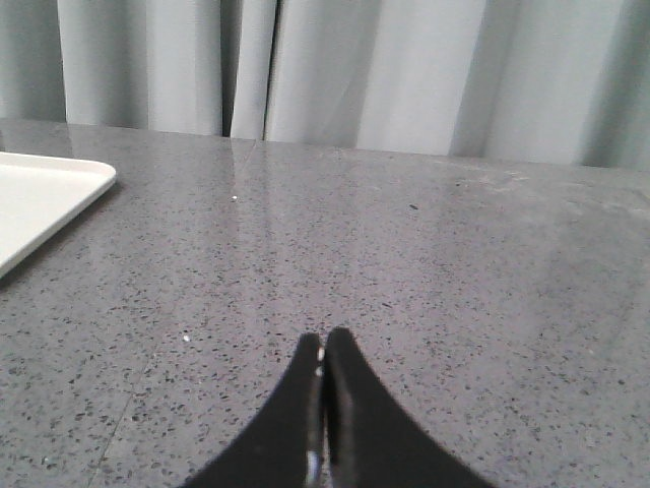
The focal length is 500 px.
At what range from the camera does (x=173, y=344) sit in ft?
0.834

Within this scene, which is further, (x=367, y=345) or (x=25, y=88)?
(x=25, y=88)

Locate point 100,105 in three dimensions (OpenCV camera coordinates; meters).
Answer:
(-0.273, -0.156, 0.619)

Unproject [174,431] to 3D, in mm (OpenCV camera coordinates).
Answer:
(-60, 81, 205)

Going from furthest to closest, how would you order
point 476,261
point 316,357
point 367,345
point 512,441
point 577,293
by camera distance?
point 476,261 → point 577,293 → point 367,345 → point 512,441 → point 316,357

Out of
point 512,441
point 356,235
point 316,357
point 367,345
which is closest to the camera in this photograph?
point 316,357

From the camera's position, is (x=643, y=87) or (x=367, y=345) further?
(x=643, y=87)

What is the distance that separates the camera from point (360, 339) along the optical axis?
0.892ft

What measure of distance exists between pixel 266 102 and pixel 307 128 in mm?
60

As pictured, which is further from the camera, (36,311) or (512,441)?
(36,311)

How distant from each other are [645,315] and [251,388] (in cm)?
25.5

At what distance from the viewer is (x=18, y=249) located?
0.978 ft

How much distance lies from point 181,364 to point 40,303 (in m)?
0.096

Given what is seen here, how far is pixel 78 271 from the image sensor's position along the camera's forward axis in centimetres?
30.8

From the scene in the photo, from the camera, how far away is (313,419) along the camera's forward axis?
3.07 inches

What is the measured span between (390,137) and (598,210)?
0.265 m

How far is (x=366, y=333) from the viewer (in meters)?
0.276

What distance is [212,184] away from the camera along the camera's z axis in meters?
0.469

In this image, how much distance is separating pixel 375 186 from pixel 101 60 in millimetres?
367

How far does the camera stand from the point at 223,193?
1.477ft

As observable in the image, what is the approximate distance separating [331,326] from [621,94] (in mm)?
558

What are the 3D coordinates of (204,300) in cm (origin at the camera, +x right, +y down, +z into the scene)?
(-6.8, 4.0, 29.2)

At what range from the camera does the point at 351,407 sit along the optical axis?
80 millimetres
